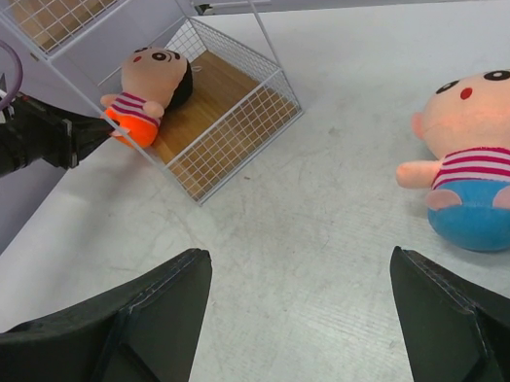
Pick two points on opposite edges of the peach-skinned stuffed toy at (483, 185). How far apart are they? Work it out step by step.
Physical size ≈ 15.7 cm
Opposite edges: (482, 74), (484, 251)
Size in the image = √((484 − 482)² + (251 − 74)²) = 177 px
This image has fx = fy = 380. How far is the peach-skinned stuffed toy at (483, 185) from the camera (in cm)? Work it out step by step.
Distance = focal length × physical size / size in the image = 380 × 15.7 / 177 = 33.7 cm
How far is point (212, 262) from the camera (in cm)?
45.7
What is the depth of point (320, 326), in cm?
36.9
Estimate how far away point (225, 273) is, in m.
0.44
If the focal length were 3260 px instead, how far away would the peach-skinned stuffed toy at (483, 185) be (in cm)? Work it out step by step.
Distance = focal length × physical size / size in the image = 3260 × 15.7 / 177 = 289.2 cm
